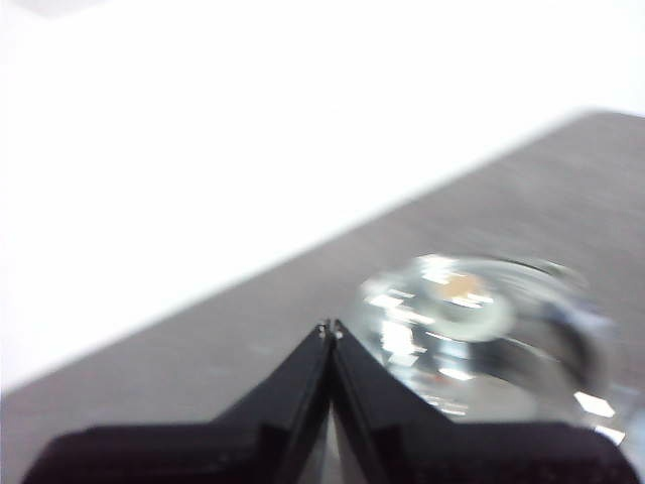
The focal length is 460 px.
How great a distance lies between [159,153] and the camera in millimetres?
709

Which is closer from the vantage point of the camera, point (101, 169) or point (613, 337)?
point (613, 337)

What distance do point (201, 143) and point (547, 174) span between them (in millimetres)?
617

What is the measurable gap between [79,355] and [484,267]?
63.6cm

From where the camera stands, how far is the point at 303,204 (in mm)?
870

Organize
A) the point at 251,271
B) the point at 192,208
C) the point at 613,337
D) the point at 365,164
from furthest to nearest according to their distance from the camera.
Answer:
1. the point at 365,164
2. the point at 251,271
3. the point at 192,208
4. the point at 613,337

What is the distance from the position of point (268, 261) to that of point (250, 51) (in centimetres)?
35.3

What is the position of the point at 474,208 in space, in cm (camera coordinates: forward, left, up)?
(81.4, -25.6, 6.1)

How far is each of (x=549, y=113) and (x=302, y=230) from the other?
635mm

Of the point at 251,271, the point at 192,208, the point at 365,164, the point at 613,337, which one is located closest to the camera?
the point at 613,337

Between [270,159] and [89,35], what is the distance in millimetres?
317

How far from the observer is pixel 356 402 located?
8.5 cm

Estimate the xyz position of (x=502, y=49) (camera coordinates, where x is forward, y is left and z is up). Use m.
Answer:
(0.938, -0.351, 0.393)

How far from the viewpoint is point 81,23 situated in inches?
23.29

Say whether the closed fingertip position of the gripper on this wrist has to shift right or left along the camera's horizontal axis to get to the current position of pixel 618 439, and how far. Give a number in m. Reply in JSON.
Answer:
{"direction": "right", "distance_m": 0.267}

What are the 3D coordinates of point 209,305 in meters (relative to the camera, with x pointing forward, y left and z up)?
(0.770, 0.203, -0.105)

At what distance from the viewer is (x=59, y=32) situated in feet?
1.919

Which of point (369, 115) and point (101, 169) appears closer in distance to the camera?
point (101, 169)

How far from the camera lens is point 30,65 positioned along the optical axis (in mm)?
585

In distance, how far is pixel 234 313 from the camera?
0.736 metres

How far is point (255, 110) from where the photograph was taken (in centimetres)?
75.2

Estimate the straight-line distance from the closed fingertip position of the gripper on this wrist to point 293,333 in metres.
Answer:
0.544

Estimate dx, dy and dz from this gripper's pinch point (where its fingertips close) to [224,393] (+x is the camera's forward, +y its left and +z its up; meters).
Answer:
(0.469, 0.138, -0.171)

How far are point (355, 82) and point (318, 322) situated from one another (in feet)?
1.413

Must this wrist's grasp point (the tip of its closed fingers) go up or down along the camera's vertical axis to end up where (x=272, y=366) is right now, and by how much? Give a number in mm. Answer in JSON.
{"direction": "down", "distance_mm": 141}

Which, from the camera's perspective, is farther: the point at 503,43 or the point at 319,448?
the point at 503,43

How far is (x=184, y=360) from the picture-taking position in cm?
67.1
